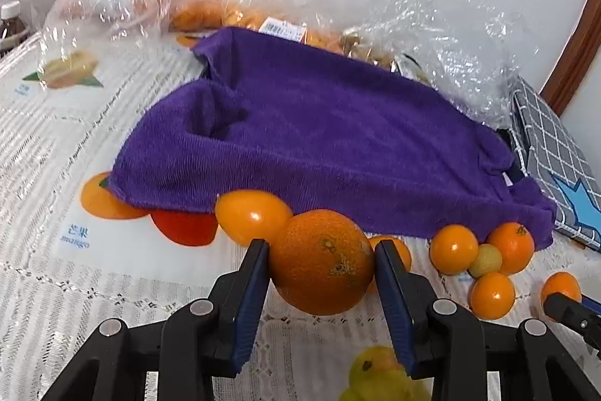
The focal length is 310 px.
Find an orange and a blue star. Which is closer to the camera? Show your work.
Orange: at (322, 263), depth ≈ 10.3 cm
Blue star: at (589, 215), depth ≈ 33.1 cm
Comparison: 10.3 < 33.1
Closer: orange
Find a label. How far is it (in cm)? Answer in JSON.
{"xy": [274, 24], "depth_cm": 37.6}
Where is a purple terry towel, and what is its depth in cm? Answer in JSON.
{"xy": [314, 127], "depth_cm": 26.5}
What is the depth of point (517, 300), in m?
0.198
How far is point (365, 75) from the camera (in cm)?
35.3
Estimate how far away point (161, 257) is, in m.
0.136
